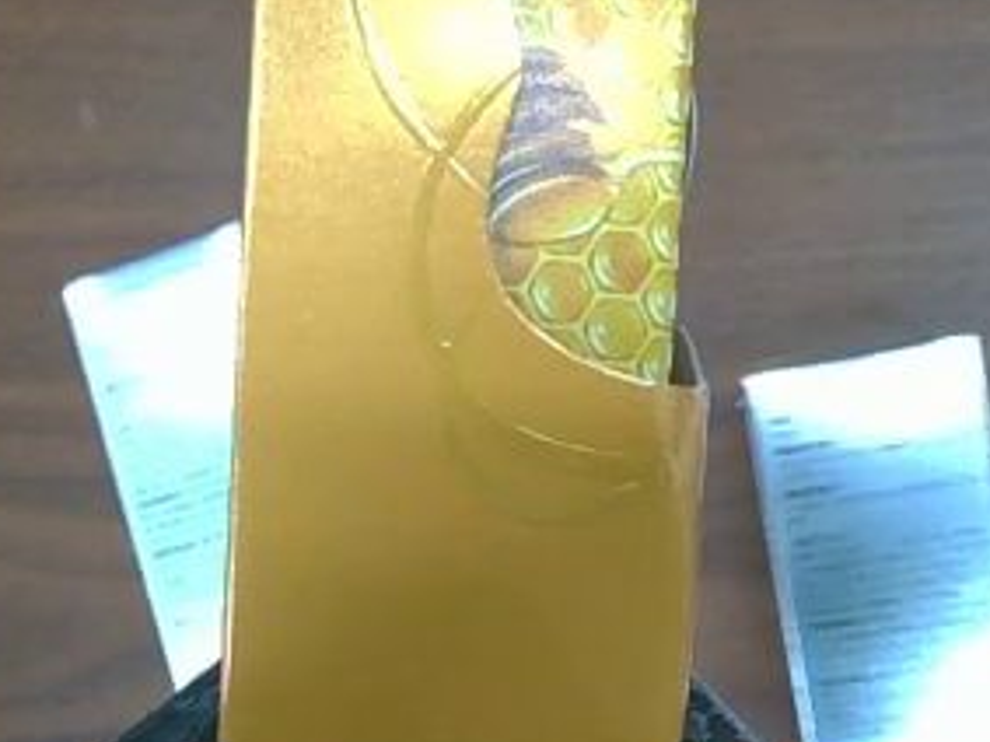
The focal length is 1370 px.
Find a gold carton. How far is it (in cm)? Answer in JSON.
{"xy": [467, 474], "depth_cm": 11.6}
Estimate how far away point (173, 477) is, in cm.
28.5
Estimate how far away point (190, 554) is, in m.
0.284
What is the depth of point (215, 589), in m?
0.283
